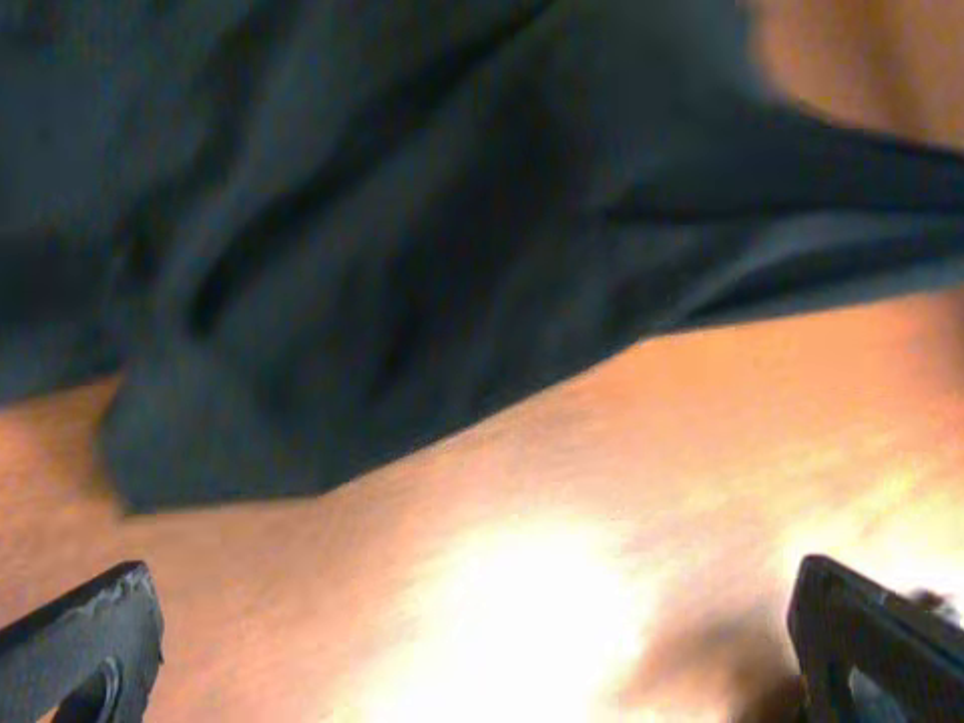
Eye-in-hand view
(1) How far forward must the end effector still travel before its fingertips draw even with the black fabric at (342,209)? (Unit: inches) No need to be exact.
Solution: 9
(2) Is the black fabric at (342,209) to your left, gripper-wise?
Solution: yes
